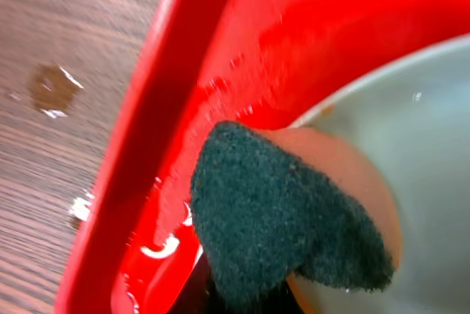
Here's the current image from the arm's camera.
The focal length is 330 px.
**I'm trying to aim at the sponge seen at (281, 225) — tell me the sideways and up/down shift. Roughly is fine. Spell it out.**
zero inches to the right and one inch up

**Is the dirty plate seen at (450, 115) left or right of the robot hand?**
right

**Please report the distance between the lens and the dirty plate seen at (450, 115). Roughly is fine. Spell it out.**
four inches

